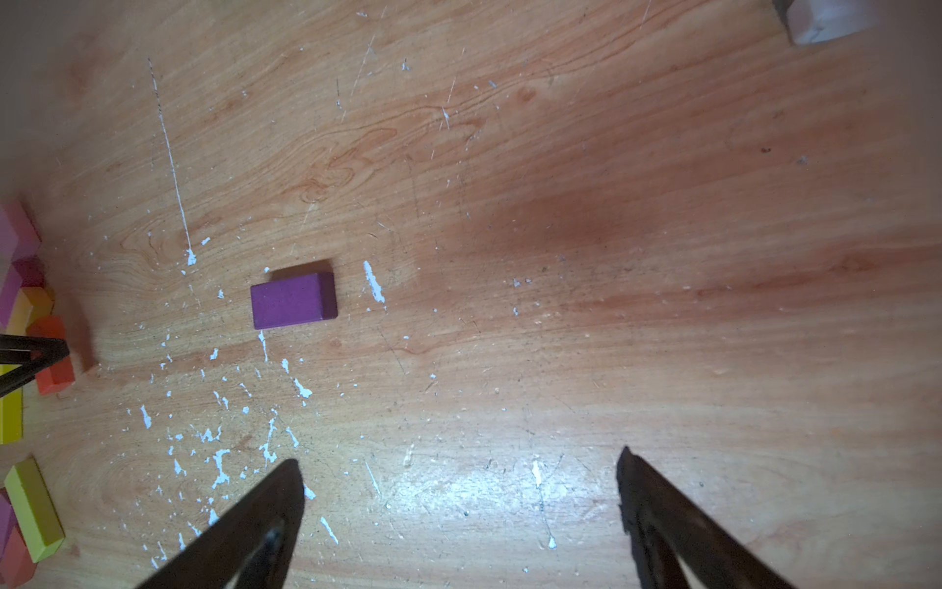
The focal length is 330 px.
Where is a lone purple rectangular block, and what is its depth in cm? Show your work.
Pixel: (294, 301)
Opposite edges: (290, 278), (297, 324)
Apparent size = √((297 − 290)² + (324 − 278)²) = 47 px
True size ≈ 2.9 cm
Distance = focal length × true size ÷ apparent size = 330 × 2.9 ÷ 47 = 20.4 cm
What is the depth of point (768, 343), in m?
0.143
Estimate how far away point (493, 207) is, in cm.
18.6
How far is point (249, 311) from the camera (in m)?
0.248
